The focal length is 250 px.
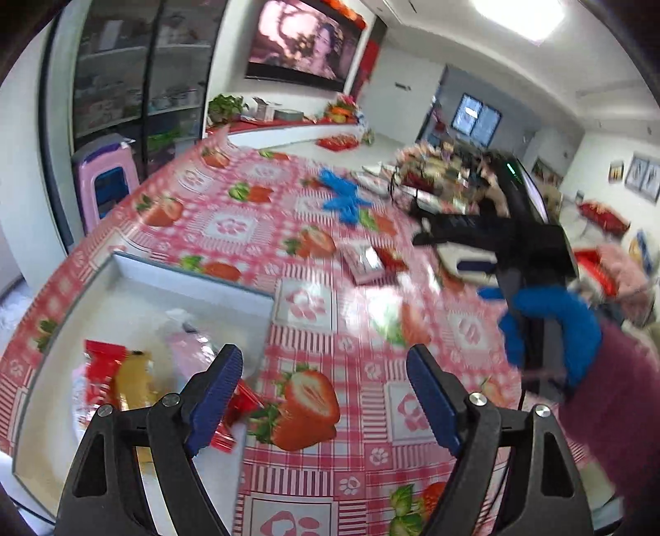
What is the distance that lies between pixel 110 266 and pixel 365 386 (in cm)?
31.3

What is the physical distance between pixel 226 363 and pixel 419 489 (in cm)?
22.1

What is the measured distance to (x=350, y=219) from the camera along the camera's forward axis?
450 mm

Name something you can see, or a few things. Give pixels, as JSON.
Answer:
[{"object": "tray", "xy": [193, 271]}]

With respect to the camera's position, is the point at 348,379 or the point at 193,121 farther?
the point at 193,121

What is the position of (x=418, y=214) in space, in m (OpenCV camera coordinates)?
(0.218, -0.157, 0.552)

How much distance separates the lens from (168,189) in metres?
0.357

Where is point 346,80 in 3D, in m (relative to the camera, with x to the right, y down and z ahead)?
(0.290, -2.740, 2.638)

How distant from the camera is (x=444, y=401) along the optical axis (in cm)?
7.2

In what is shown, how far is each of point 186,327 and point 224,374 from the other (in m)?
0.160

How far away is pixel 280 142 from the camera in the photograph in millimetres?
2186

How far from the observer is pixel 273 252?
1.127 ft

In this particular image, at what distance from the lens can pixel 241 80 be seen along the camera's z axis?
155.0cm

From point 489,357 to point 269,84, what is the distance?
2.615 meters

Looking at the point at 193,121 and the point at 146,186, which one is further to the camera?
the point at 193,121

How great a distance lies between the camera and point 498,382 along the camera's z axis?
11.04 inches

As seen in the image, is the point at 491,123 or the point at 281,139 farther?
the point at 491,123

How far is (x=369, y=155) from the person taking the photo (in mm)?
3040
